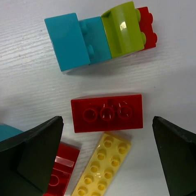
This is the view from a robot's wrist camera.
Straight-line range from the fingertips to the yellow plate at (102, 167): 57 millimeters.
